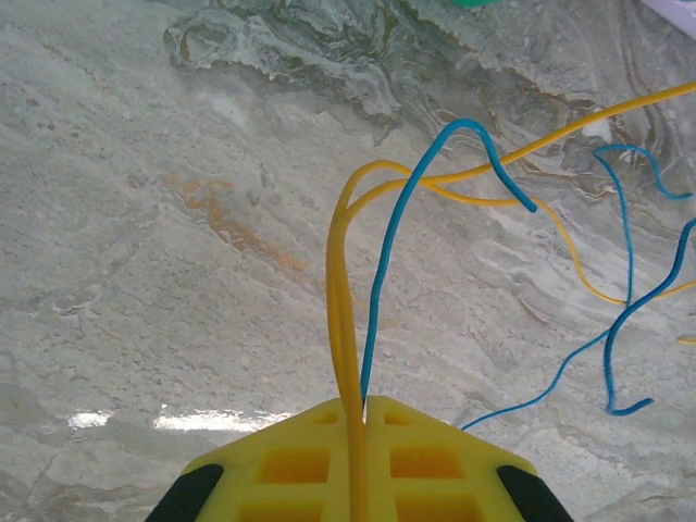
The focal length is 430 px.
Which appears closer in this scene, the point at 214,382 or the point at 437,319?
the point at 214,382

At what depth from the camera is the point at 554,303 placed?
0.799 ft

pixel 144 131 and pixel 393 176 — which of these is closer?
pixel 144 131

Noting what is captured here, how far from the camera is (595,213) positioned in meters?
0.25

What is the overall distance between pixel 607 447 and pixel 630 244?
0.423 feet

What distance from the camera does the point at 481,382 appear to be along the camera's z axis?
0.23m

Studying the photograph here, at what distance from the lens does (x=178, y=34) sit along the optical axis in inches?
6.82

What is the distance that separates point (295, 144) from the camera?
19.2cm

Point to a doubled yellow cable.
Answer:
(343, 294)

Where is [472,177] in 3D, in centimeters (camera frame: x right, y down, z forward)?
(6.1, -4.3, 22.0)

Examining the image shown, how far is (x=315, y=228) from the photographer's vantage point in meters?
0.20

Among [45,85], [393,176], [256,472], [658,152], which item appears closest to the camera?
[256,472]

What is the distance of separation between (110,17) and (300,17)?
0.08 meters

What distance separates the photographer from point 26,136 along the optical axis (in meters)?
0.16

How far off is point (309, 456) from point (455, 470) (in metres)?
0.02

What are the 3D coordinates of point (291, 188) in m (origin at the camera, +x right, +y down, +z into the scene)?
(-0.028, -0.033, 0.193)

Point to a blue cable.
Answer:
(383, 271)

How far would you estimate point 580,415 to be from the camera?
0.847 ft

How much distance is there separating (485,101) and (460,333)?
0.12 metres
